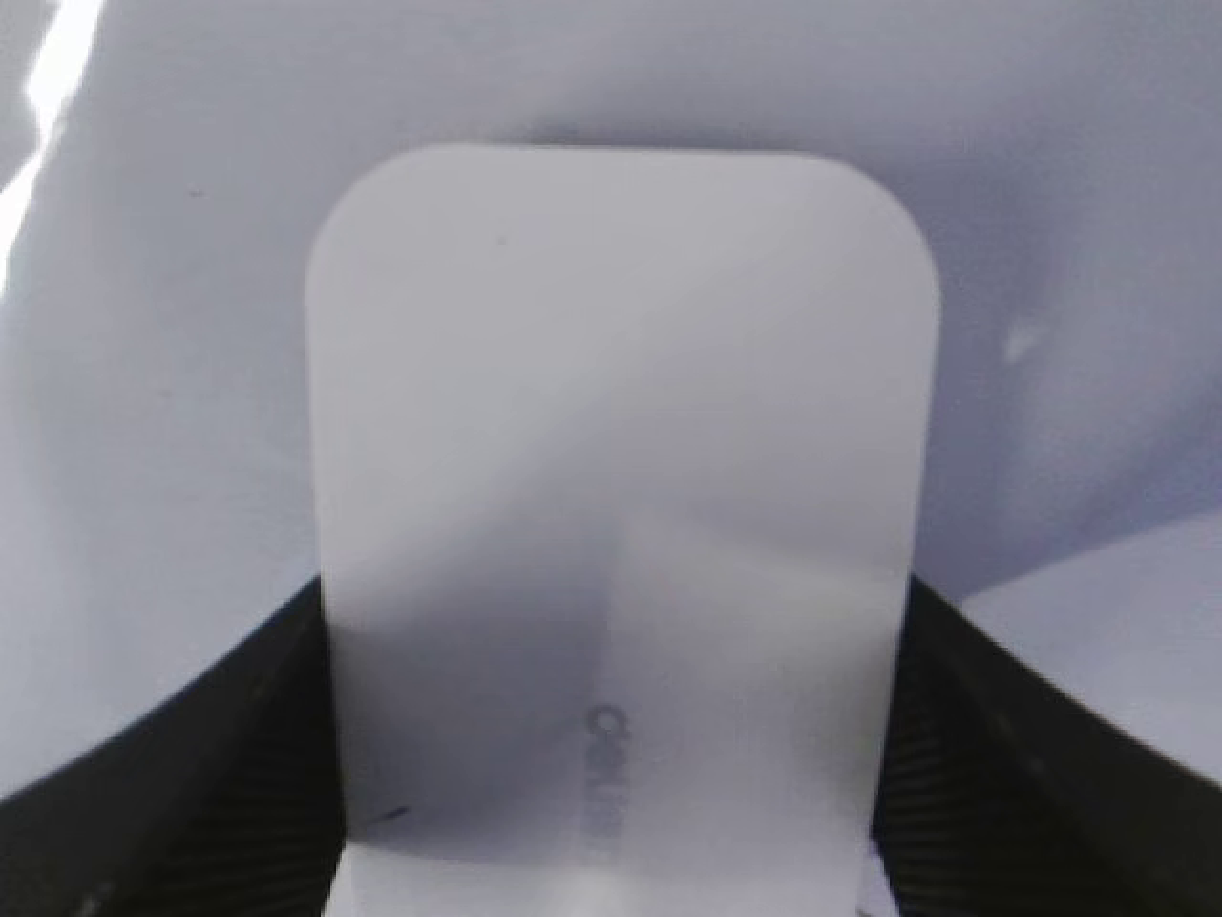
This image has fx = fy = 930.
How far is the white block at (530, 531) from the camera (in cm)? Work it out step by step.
True span ≈ 6.1 cm
Edges: (317, 531), (913, 531)
Span in the image = 913 - 317 = 596 px
Distance from the camera = focal length * true span / span in the image = 930 * 6.1 / 596 = 9.5 cm
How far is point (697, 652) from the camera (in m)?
0.10
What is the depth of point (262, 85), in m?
0.12
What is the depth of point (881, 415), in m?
0.09
